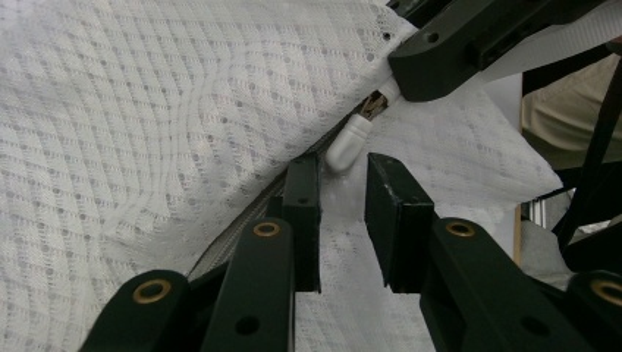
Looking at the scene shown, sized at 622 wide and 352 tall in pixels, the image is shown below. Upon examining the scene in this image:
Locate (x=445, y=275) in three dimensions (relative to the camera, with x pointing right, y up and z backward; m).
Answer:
(0.029, -0.021, -0.068)

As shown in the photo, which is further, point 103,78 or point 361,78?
point 103,78

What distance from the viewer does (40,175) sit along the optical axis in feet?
0.390

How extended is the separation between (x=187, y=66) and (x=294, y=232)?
10.6 centimetres

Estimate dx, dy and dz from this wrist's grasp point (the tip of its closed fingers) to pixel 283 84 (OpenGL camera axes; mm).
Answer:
(-19, 34, -1)

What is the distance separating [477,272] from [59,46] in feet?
0.584

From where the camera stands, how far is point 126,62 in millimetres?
143

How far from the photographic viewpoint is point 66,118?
0.428 feet

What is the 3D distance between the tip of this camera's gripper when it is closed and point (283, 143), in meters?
0.025

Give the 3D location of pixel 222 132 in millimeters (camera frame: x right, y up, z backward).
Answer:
(-33, 16, -118)

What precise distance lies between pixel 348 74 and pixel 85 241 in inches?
4.38

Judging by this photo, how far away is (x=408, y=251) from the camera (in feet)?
0.262

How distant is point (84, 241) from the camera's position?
4.54 inches

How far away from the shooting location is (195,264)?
4.62 inches

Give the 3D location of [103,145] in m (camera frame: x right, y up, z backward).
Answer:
(-0.086, 0.013, -0.131)

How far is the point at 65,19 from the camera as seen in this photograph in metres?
0.143

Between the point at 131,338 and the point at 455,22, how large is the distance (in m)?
0.101

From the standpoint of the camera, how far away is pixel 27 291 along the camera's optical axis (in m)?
0.104

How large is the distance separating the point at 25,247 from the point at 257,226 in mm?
95

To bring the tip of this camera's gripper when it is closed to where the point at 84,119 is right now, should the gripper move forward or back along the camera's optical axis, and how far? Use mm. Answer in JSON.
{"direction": "forward", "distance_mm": 21}

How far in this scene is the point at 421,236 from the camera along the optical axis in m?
0.079

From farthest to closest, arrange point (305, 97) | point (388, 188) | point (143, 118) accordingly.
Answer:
point (143, 118) → point (305, 97) → point (388, 188)

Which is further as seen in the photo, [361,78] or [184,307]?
[361,78]

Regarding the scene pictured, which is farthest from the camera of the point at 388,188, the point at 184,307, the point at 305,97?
the point at 305,97

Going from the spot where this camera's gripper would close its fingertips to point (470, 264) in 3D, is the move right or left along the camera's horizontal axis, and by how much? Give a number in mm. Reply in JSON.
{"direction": "right", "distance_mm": 23}

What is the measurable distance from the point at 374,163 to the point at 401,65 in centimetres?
3.0
